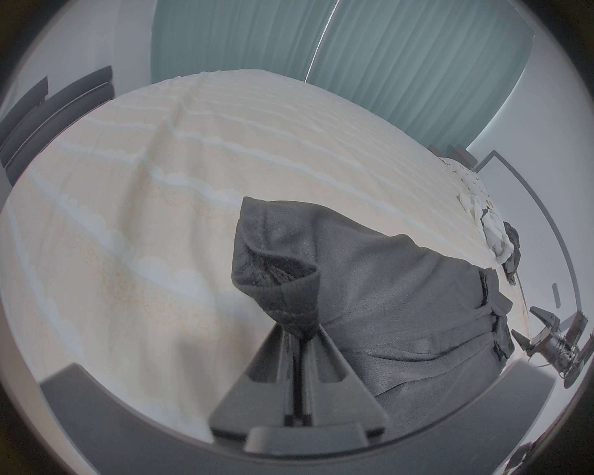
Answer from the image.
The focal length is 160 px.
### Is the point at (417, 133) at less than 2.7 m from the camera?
Yep.

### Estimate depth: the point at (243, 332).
0.076 m.

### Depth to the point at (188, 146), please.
0.141 m.

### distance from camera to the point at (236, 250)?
0.102 m.

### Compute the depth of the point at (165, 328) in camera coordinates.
0.062 m.

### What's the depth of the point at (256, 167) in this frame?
0.153 m.

